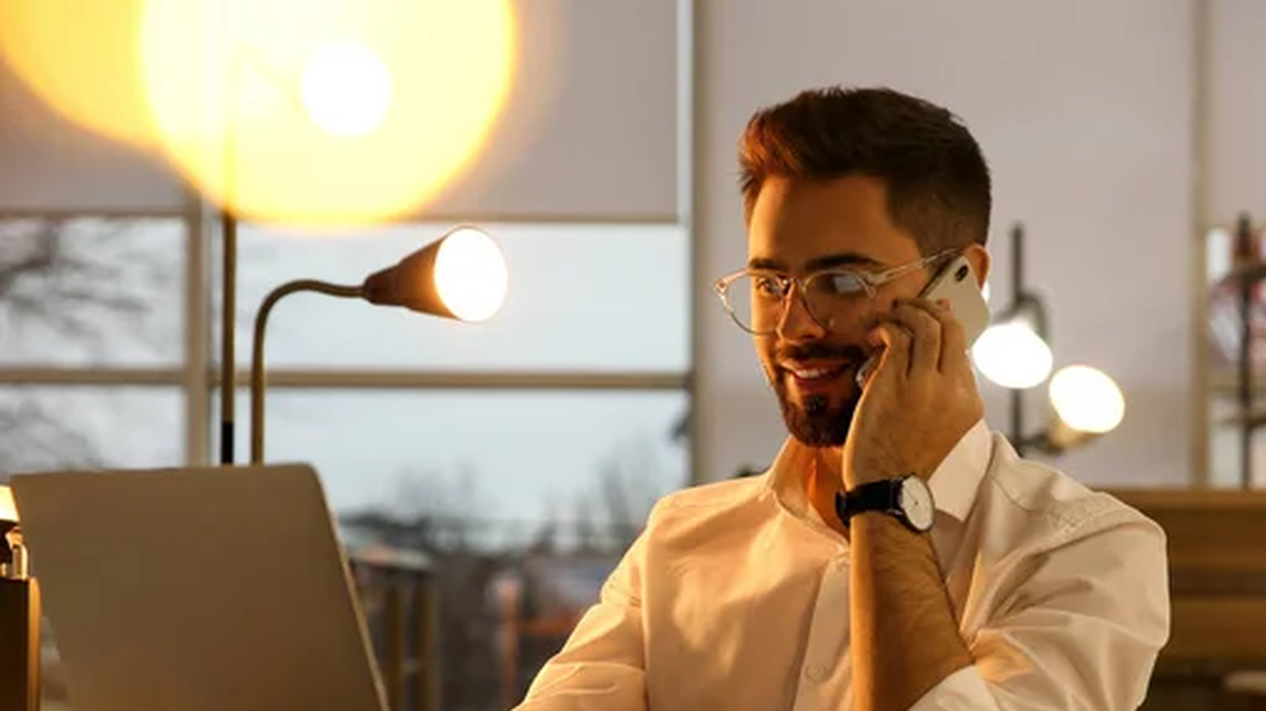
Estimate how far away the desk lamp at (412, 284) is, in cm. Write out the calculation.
Edges: (250, 412), (503, 251)
Actual size ≈ 27.9 cm
Apparent size = √((503 − 250)² + (412 − 251)²) = 300 px
Focal length ≈ 3550 px
Distance from the camera = focal length × actual size / apparent size = 3550 × 27.9 / 300 = 330.1 cm
